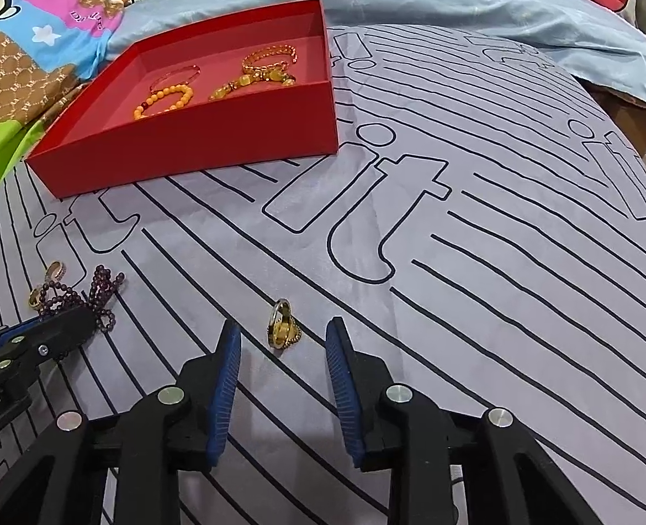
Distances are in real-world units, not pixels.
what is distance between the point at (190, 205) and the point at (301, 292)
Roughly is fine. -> 4 inches.
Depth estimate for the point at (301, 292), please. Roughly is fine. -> 6 inches.
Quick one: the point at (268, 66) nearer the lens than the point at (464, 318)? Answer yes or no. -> No.
